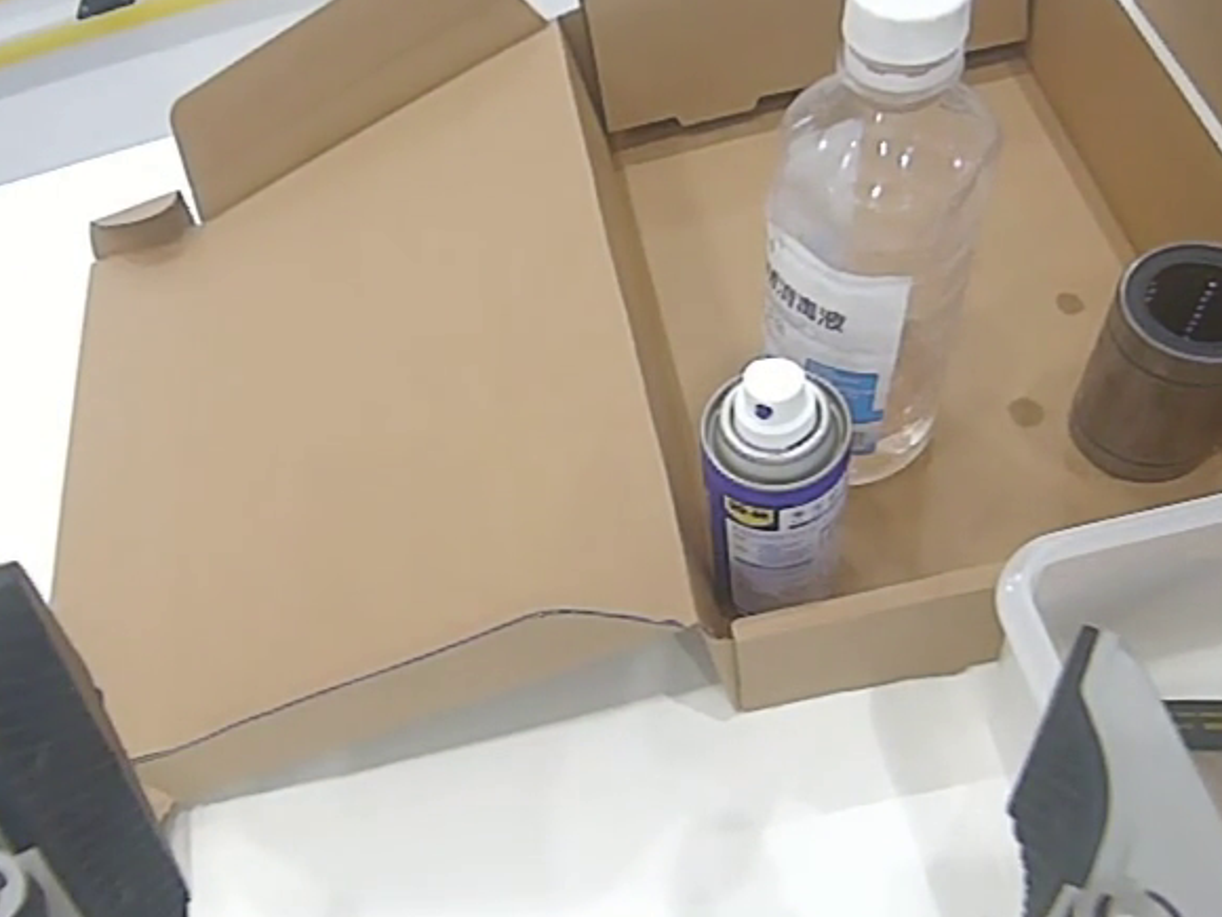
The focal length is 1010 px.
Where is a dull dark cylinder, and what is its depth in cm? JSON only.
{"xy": [1201, 315], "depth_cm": 33.3}
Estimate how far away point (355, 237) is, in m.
0.449
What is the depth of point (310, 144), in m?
0.485
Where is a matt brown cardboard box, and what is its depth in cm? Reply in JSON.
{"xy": [378, 469], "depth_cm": 38.3}
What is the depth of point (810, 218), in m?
0.283
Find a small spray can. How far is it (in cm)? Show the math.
Pixel: (772, 431)
Endpoints: (706, 484), (845, 484)
Size in pixels = 845 − 706 = 139 px
Physical size ≈ 4.1 cm
Distance = focal length × physical size ÷ size in pixels = 1010 × 4.1 ÷ 139 = 29.8 cm
